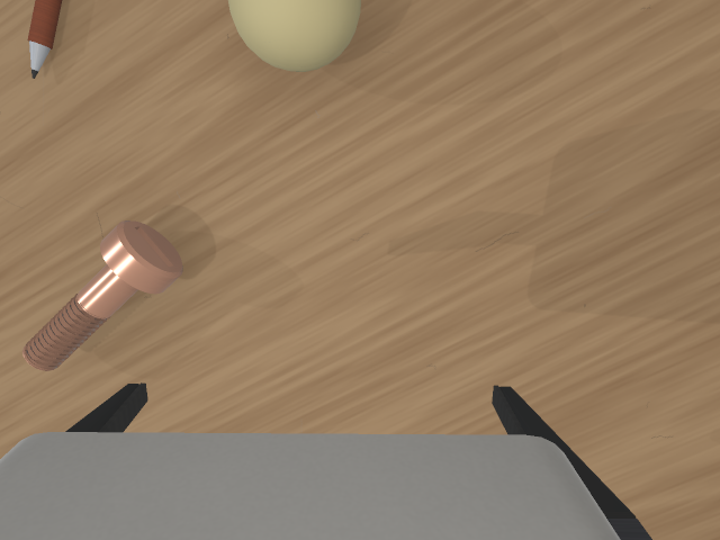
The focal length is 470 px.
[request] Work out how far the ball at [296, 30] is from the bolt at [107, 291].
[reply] 151 mm
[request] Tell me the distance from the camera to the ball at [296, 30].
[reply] 184 mm
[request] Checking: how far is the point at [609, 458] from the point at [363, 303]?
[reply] 145 mm
